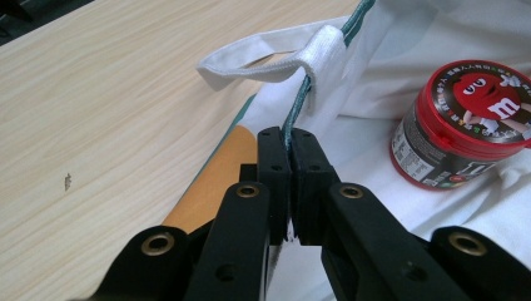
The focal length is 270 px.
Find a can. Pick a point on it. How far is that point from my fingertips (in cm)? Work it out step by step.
Where the fingertips would meet: pixel (289, 155), depth ≈ 11.2 cm
Can: pixel (463, 129), depth ≈ 15.1 cm
Forward = object depth − fingertip depth = 15.1 − 11.2 = 3.9 cm
Right of the fingertips ≈ 10.1 cm
Down from the fingertips ≈ -1.4 cm
Straight-line distance = √(forward² + right² + down²) = √(3.9² + 10.1² + (-1.4)²) = 10.9 cm
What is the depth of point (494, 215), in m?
0.18
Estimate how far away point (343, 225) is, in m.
0.07
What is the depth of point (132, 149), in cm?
24.6
